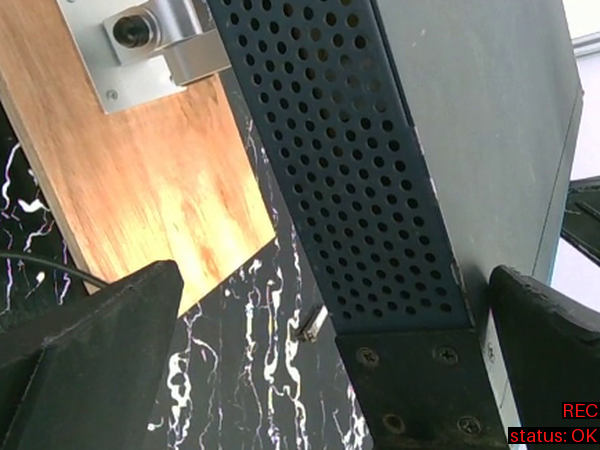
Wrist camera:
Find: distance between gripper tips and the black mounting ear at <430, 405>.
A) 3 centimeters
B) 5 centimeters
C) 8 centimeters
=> B)
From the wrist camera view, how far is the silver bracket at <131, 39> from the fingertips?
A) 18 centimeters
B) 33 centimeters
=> B)
